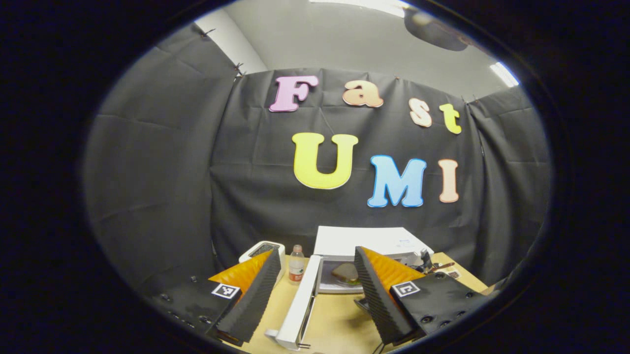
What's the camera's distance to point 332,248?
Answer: It's 0.481 m away.
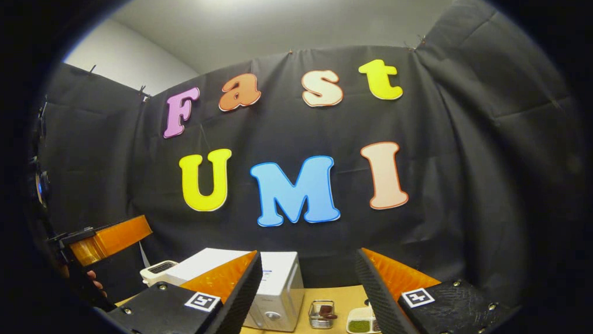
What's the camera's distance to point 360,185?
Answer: It's 0.717 m away.
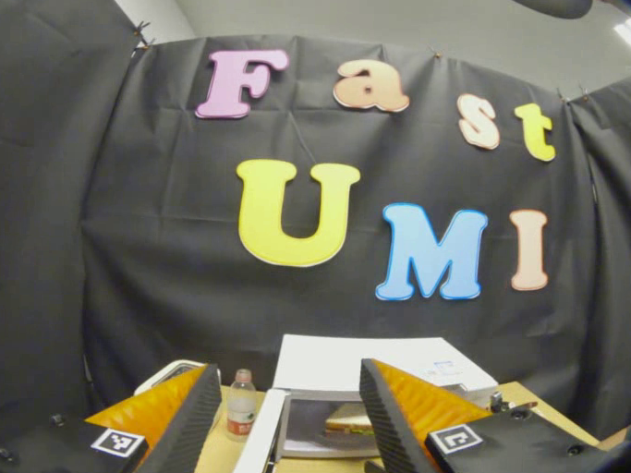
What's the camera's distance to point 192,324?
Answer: It's 0.740 m away.
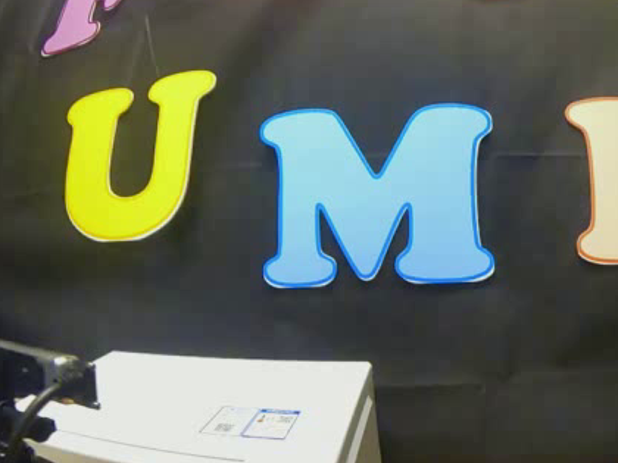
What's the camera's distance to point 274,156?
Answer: It's 0.703 m away.
